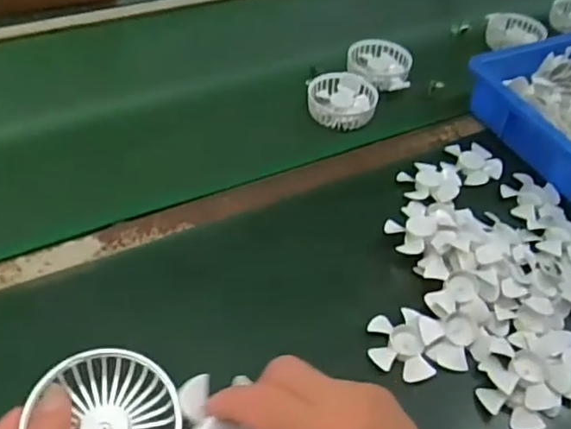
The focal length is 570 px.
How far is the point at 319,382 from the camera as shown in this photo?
28.4 cm

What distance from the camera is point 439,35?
94.9cm

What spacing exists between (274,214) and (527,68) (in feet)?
1.379

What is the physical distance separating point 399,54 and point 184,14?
353 mm

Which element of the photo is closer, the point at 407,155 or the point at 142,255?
the point at 142,255

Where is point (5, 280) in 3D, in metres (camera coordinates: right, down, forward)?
(-0.261, 0.062, 0.547)

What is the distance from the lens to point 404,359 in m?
0.508

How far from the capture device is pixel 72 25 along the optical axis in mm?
881

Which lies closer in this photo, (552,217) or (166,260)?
(166,260)

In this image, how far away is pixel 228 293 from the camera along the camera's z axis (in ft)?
1.838

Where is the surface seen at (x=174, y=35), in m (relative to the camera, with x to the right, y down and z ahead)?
(-0.168, -0.272, 0.893)

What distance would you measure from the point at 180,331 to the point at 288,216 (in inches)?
6.46

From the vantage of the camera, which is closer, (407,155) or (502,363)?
(502,363)

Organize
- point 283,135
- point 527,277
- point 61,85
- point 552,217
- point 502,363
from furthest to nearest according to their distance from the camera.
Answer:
point 61,85 → point 283,135 → point 552,217 → point 527,277 → point 502,363

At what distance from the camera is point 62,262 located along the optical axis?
0.563 metres

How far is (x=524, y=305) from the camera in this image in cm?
54.3

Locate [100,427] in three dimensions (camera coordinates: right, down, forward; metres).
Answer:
(-0.115, 0.133, 0.359)

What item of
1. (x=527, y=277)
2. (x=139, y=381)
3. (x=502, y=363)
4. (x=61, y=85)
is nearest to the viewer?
(x=139, y=381)

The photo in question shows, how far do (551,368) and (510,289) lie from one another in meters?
0.082

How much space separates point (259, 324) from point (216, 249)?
0.303 ft

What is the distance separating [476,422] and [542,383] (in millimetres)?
66

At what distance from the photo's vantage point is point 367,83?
779 millimetres

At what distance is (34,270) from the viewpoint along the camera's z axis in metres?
0.556
